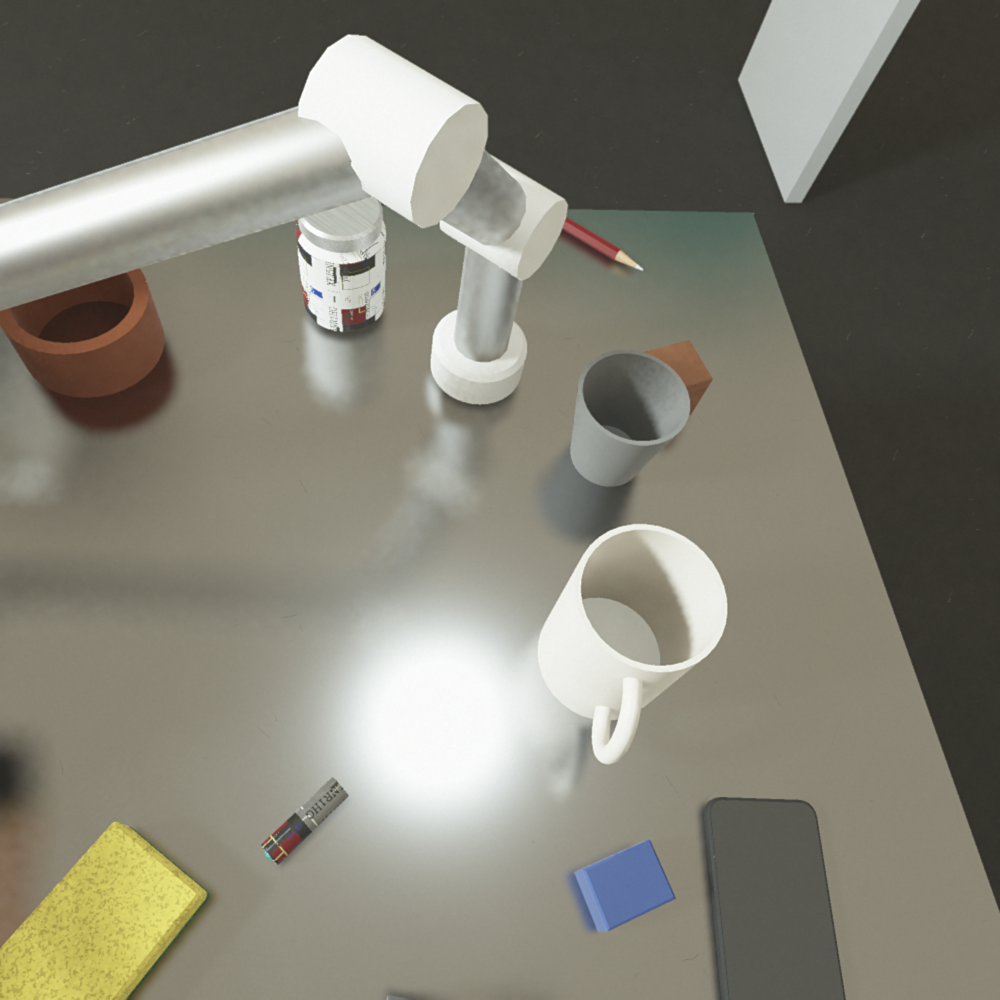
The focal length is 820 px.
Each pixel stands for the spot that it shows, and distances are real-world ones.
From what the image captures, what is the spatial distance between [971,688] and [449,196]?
1254 millimetres

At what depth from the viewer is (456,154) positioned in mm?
322

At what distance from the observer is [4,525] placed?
509 mm

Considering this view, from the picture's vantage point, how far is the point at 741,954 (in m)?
0.446

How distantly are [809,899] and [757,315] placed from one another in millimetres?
439

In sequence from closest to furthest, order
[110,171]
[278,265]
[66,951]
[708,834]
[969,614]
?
[110,171] → [66,951] → [708,834] → [278,265] → [969,614]

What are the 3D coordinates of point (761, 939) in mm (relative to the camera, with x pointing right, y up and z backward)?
(144, -243, -451)

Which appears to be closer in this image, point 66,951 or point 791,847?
point 66,951

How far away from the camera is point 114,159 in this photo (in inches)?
59.78

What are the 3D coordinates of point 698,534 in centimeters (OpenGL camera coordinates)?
(14.0, -2.4, -57.4)

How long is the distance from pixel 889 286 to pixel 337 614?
1.522 meters

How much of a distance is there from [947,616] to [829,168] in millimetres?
1032

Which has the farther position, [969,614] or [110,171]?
[969,614]

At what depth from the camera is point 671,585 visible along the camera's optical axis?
1.584ft

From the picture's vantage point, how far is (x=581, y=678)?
45.6cm

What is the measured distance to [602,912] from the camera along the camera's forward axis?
1.417ft

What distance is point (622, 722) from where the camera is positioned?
0.414 m
